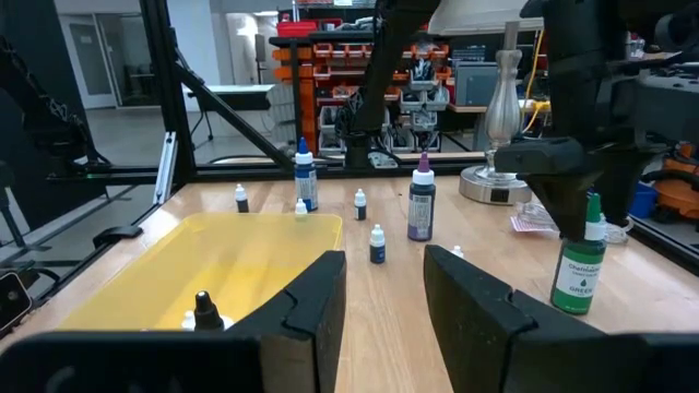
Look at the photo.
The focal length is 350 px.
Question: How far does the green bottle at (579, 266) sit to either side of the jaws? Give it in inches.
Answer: Laterally, the green bottle at (579, 266) lies away from the gripper tips by 8 in to the right.

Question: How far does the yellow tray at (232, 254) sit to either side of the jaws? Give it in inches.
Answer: Laterally, the yellow tray at (232, 254) lies away from the gripper tips by 6 in to the left.

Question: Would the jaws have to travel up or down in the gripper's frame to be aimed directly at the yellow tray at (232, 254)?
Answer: In the end effector's frame, the vertical direction toward the yellow tray at (232, 254) is down.

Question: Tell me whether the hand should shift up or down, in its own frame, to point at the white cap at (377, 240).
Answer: For pointing at the white cap at (377, 240), the required vertical shift in the tool frame is down.

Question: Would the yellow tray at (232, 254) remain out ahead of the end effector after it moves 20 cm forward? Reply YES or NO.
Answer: YES.

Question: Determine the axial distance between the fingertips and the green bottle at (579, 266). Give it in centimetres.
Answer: The approach-axis offset between the TCP and the green bottle at (579, 266) is 18 cm.

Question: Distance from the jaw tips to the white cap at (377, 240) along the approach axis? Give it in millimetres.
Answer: Moving straight along its axis, the tool tip reaches the level of the white cap at (377, 240) after 283 mm.

